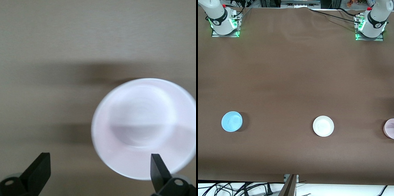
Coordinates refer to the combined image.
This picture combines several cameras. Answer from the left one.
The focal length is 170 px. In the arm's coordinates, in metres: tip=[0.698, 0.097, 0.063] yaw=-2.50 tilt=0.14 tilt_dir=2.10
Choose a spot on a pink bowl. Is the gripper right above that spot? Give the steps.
Pink bowl: pixel (147, 128)
Where the gripper would land: (104, 128)
Error right in the picture ≈ 0.057 m
Error up in the picture ≈ -0.002 m
Picture right, in the arm's axes = (cos(yaw), sin(yaw)) = (cos(-2.50), sin(-2.50)) = (-0.801, -0.598)
Picture up, in the arm's axes = (-sin(yaw), cos(yaw)) = (0.598, -0.801)
Move = error right × picture right + error up × picture up = 0.057 × (-0.801, -0.598) + (-0.002) × (0.598, -0.801) = (-0.047, -0.032) m
New position = tip + move = (0.698, 0.097) + (-0.047, -0.032) = (0.651, 0.065) m
Distance to move = √((-0.047)² + (-0.032)²) = 0.057 m
Lined up (within 0.02 m)? 0.057 ≥ 0.02, so no
